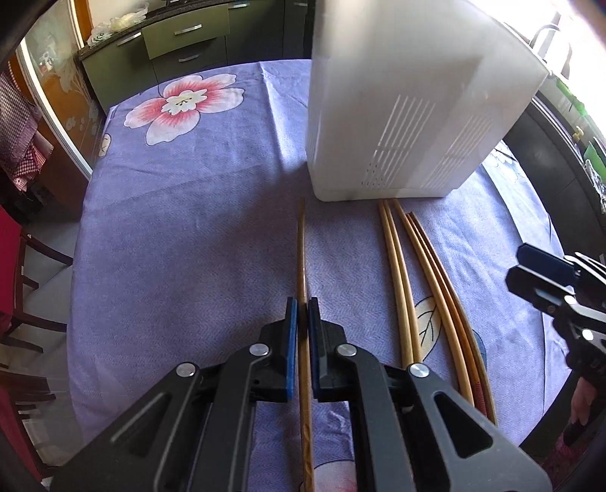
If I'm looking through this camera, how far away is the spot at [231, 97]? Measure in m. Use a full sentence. Measured from the camera, the spot at [231, 97] is 0.227 m away.
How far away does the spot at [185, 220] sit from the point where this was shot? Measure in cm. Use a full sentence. The z-distance from the camera to the spot at [185, 220] is 15.7 cm.
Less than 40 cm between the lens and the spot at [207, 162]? Yes
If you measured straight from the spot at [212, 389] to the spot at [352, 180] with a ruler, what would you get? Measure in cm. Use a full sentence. In the real scene, the spot at [212, 389] and the spot at [352, 180] are separated by 13.8 cm, point to point.
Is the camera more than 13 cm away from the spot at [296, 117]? Yes
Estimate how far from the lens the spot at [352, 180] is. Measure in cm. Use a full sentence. From the viewpoint of this photo, the spot at [352, 180] is 14.6 cm away.
